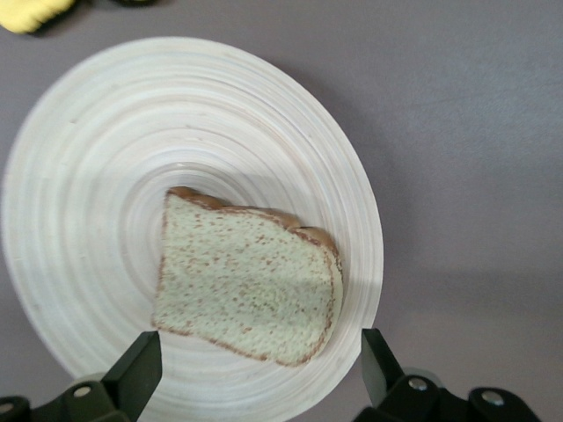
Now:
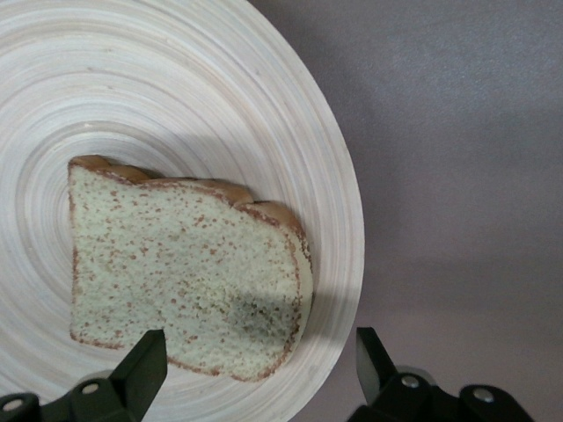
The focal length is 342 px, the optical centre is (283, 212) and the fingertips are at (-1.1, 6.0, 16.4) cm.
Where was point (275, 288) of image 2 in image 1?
[314, 292]
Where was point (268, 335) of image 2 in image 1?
[307, 329]
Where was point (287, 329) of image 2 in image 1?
[322, 324]
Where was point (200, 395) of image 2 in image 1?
[248, 378]
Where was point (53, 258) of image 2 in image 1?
[141, 262]
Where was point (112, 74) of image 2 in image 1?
[203, 130]
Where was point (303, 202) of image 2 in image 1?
[338, 229]
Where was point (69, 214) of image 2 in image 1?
[160, 229]
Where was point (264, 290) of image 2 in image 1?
[306, 294]
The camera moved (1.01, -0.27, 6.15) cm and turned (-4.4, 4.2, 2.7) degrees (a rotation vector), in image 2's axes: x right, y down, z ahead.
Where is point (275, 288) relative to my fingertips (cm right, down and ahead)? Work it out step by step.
In image 1: (314, 292)
Lens distortion: small
Corrected for the turn = (314, 292) rotated by (4.4, -4.2, -2.7) degrees = (292, 264)
Disparity in y = 264 − 288 = -24 px
Pixels from centre = 264 − 212 = 52 px
Depth = (focal length × move down − pixels from centre × move ahead) ÷ disparity = (342 × (-0.27) − 52 × 6.15) ÷ (-24) = (-92.34 − 319.8) ÷ (-24) = -412.14 ÷ (-24) = 17.2 cm
Right of the camera = (x − centre x) × depth ÷ focal length = (275 − 283) × 17.2 ÷ 342 = -0.4 cm
Down from the camera = (y − centre y) × depth ÷ focal length = (288 − 212) × 17.2 ÷ 342 = 3.8 cm
Offset = (right, down, depth) − fingertips = (-0.4, 3.8, 17.2) − (-1.1, 6.0, 16.4) = (0.7, -2.2, 0.8) cm
Between the fingers? no
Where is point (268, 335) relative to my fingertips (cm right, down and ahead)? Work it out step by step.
In image 1: (307, 329)
Lens distortion: small
Corrected for the turn = (307, 329) rotated by (4.4, -4.2, -2.7) degrees = (286, 299)
Disparity in y = 299 − 335 = -36 px
Pixels from centre = 299 − 212 = 87 px
Depth = (focal length × move down − pixels from centre × move ahead) ÷ disparity = (342 × (-0.27) − 87 × 6.15) ÷ (-36) = (-92.34 − 535.05) ÷ (-36) = -627.39 ÷ (-36) = 17.4 cm
Right of the camera = (x − centre x) × depth ÷ focal length = (268 − 283) × 17.4 ÷ 342 = -0.8 cm
Down from the camera = (y − centre y) × depth ÷ focal length = (335 − 212) × 17.4 ÷ 342 = 6.3 cm
Offset = (right, down, depth) − fingertips = (-0.8, 6.3, 17.4) − (-1.1, 6.0, 16.4) = (0.3, 0.3, 1.0) cm
Between the fingers? maybe
